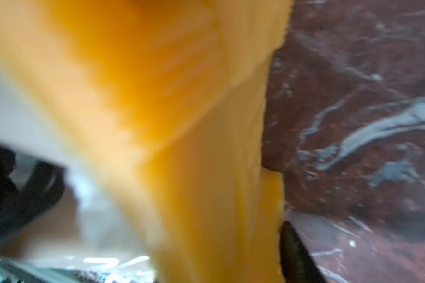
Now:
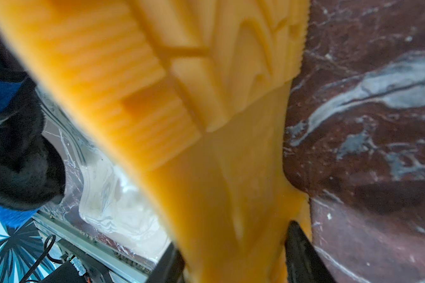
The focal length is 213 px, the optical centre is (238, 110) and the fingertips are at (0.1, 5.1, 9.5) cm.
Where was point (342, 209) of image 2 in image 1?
[368, 237]
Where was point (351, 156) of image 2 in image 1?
[387, 183]
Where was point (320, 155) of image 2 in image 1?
[351, 181]
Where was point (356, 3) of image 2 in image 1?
[419, 20]
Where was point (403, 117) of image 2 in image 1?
out of view
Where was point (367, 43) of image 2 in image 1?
[424, 66]
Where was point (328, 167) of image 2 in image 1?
[359, 194]
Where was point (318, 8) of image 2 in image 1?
[371, 21]
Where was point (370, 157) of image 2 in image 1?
[408, 185]
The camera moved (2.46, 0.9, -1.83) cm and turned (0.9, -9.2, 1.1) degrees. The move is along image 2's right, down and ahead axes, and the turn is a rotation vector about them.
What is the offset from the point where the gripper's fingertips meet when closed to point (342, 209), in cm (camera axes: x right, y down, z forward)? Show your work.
Same point in image 1: (368, 237)
Lens distortion: small
Corrected for the turn = (368, 237) rotated by (-0.9, 9.2, -1.1) degrees = (425, 255)
Parallax in x = 425 - 342 = 83 px
Pixels from centre = 425 - 238 = 187 px
Depth = (focal length * move right - pixels from centre * move ahead) / parallax = (213 * 2.46 - 187 * (-1.83)) / 83 = (523.98 - (-342.21)) / 83 = 866.19 / 83 = 10.4 cm
Right of the camera ~ 5.1 cm
Down from the camera ~ 4.5 cm
Offset = (right, down, depth) - fingertips = (5.1, 4.5, 10.4) - (0.1, 5.1, 9.5) = (5.0, -0.6, 0.9) cm
Is that point where the fingertips would close? no
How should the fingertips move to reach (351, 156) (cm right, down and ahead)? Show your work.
Same point in image 1: (387, 183)
Lens distortion: small
Corrected for the turn = (387, 183) rotated by (-0.9, 9.2, -1.1) degrees = (448, 194)
Parallax in x = 448 - 351 = 97 px
Pixels from centre = 448 - 238 = 210 px
Depth = (focal length * move right - pixels from centre * move ahead) / parallax = (213 * 2.46 - 210 * (-1.83)) / 97 = (523.98 - (-384.3)) / 97 = 908.28 / 97 = 9.4 cm
Right of the camera = (x - centre x) * depth / focal length = (351 - 238) * 9.4 / 213 = 5.0 cm
Down from the camera = (y - centre y) * depth / focal length = (156 - 110) * 9.4 / 213 = 2.0 cm
Offset = (right, down, depth) - fingertips = (5.0, 2.0, 9.4) - (0.1, 5.1, 9.5) = (4.9, -3.1, -0.1) cm
Is that point where the fingertips would close? no
